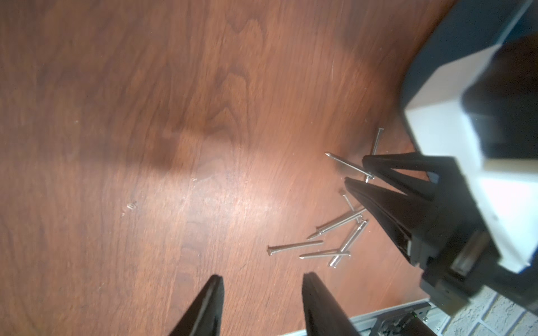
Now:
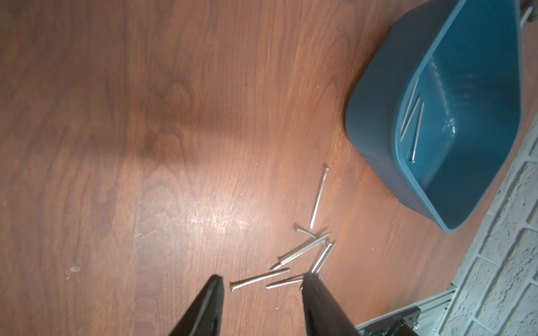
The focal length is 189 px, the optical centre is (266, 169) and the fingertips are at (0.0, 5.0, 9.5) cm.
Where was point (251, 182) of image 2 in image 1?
[304, 143]
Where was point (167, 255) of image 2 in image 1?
[216, 207]
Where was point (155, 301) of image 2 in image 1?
[198, 254]
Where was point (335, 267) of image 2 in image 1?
[363, 248]
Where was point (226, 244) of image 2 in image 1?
[271, 205]
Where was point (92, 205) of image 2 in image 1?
[156, 139]
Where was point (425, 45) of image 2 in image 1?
[510, 11]
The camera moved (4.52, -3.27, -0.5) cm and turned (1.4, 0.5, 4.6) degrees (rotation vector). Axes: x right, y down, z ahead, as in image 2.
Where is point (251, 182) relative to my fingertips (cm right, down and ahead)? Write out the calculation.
Match in image 1: (304, 143)
Lens distortion: small
Without the rotation = (304, 143) rotated by (-1.4, -0.5, -4.6) degrees = (300, 145)
Parallax in x = 300 − 251 = 49 px
Pixels from centre = 300 − 266 = 34 px
Depth = (focal length × move right − pixels from centre × move ahead) / parallax = (189 × 4.52 − 34 × (-0.5)) / 49 = (854.28 − (-17)) / 49 = 871.28 / 49 = 17.8 cm
Right of the camera = (x − centre x) × depth / focal length = (251 − 266) × 17.8 / 189 = -1.4 cm
Down from the camera = (y − centre y) × depth / focal length = (182 − 169) × 17.8 / 189 = 1.2 cm
From the fingertips = (right, down, depth) − fingertips = (-1.4, 1.2, 17.8) − (0.0, 5.0, 9.5) = (-1.4, -3.8, 8.3) cm
Between the fingers? no
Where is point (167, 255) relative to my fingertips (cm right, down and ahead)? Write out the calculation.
Match in image 1: (216, 207)
Lens distortion: small
Without the rotation = (216, 207) rotated by (-1.4, -0.5, -4.6) degrees = (217, 216)
Parallax in x = 217 − 167 = 50 px
Pixels from centre = 217 − 266 = -49 px
Depth = (focal length × move right − pixels from centre × move ahead) / parallax = (189 × 4.52 − (-49) × (-0.5)) / 50 = (854.28 − 24.5) / 50 = 829.78 / 50 = 16.6 cm
Right of the camera ≈ -8.7 cm
Down from the camera ≈ 7.2 cm
From the fingertips = (right, down, depth) − fingertips = (-8.7, 7.2, 16.6) − (0.0, 5.0, 9.5) = (-8.7, 2.2, 7.1) cm
Between the fingers? no
